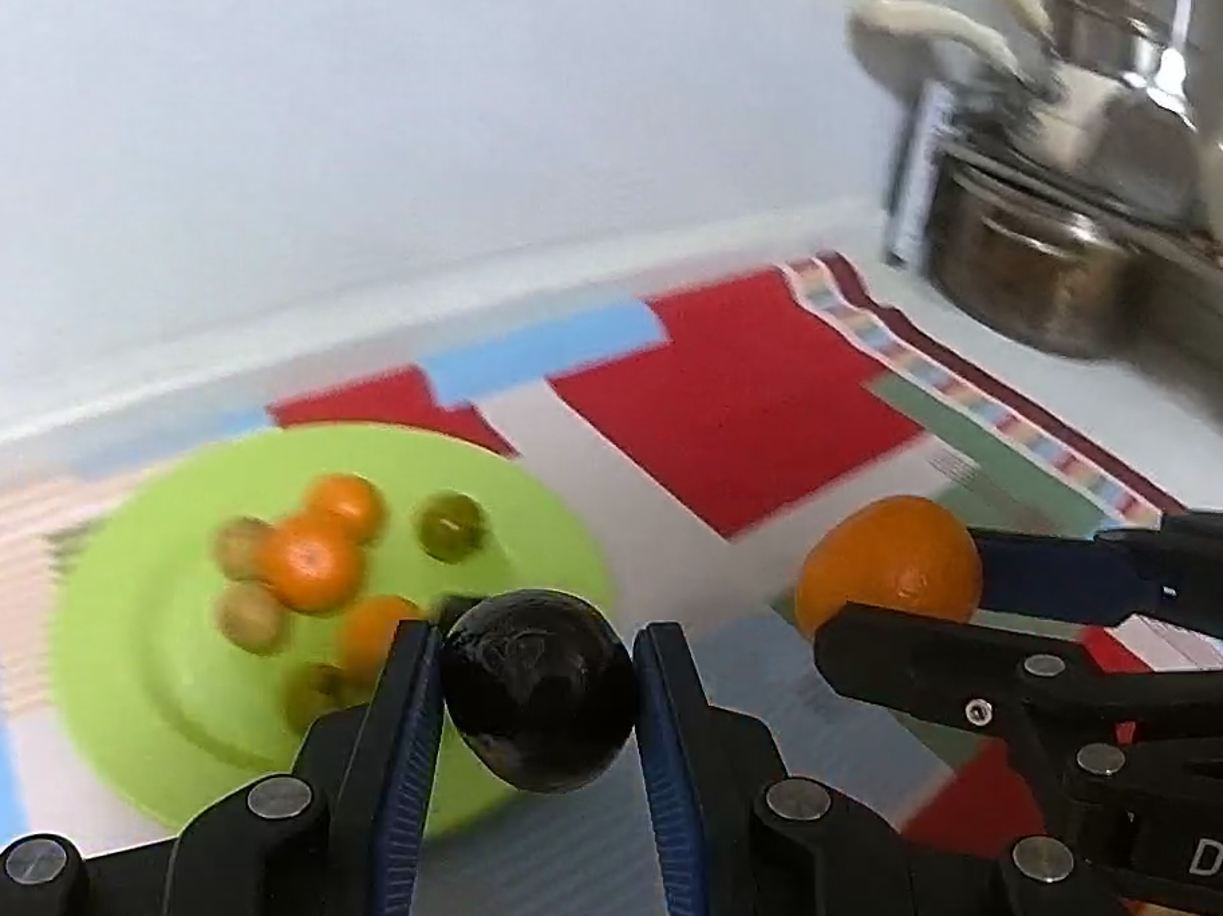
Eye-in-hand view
**Without touching the camera, which way should the stray orange fruit near column 899, row 552 be moved sideways so that it's centred horizontally in the frame?**
left

**Starting at the green plate near column 178, row 714 in the picture, would you move down or up to reach the stray orange fruit near column 899, row 552?**
up

**To place the green plate near column 178, row 714 at the dark round fruit near column 535, row 672, which direction across the image would it travel, left or right?**
right

**Using the green plate near column 178, row 714 as the baseline, is the dark round fruit near column 535, row 672 farther from the camera or closer to it?**
closer

**Seen from the camera, does the green plate near column 178, row 714 have to move closer or farther to get over to the stray orange fruit near column 899, row 552?**
closer

**Is the dark round fruit near column 535, row 672 wider than a width of 1.2 cm?**
yes

